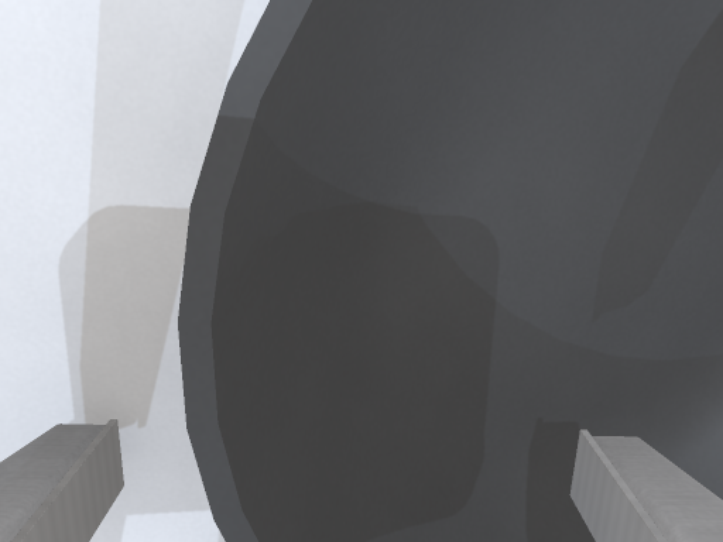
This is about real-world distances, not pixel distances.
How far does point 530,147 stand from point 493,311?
0.026m

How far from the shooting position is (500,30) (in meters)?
0.073

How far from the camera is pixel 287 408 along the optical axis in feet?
0.223

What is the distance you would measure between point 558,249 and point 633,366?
28mm

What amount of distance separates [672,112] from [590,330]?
0.122 ft

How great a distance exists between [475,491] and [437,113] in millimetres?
61

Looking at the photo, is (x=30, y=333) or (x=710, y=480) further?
(x=710, y=480)

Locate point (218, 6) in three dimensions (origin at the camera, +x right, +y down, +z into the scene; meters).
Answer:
(-0.019, -0.035, 0.073)

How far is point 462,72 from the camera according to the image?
75mm

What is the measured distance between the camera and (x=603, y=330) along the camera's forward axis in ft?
0.310

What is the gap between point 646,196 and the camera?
9.0 cm

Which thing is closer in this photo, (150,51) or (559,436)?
(150,51)

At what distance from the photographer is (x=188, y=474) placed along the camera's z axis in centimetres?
9.0

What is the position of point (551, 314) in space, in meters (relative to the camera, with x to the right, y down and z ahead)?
(0.031, 0.007, 0.092)

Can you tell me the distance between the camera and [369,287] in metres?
0.080

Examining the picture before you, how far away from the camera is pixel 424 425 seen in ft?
0.292
